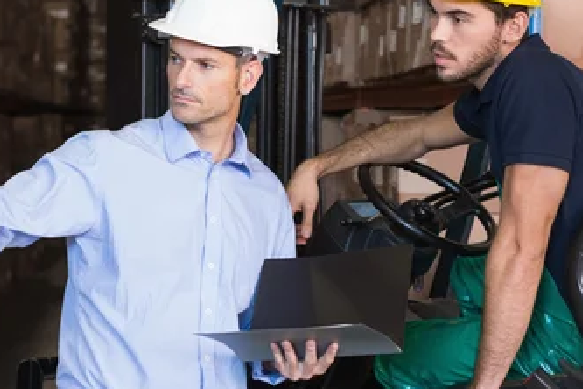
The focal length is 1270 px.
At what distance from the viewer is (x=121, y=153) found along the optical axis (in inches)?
87.4

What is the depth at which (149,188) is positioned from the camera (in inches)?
87.2

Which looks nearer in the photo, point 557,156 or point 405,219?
point 557,156

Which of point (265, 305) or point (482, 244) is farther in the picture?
point (482, 244)

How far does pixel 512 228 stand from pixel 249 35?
571mm

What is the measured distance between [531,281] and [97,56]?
11024mm

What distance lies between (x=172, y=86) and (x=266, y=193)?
30 centimetres

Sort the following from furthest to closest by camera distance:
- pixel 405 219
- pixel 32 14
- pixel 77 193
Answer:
pixel 32 14
pixel 405 219
pixel 77 193

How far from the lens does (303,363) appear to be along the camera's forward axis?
222cm

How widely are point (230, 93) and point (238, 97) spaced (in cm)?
7

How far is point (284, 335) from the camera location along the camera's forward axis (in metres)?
2.11

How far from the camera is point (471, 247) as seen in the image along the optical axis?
2.94 meters

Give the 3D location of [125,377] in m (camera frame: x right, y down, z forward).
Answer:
(-0.29, 0.31, 2.17)

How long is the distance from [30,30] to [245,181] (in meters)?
8.31

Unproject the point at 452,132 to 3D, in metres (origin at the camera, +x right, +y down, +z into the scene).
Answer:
(0.38, -0.15, 3.07)

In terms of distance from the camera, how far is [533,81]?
2.30 m

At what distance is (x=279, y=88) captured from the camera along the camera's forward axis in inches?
130

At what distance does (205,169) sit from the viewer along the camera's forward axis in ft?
7.50

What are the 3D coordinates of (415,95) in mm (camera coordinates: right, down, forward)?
(504, -402, 5209)

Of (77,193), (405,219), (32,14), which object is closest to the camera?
(77,193)

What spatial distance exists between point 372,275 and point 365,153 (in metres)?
0.91

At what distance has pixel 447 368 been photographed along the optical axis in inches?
102
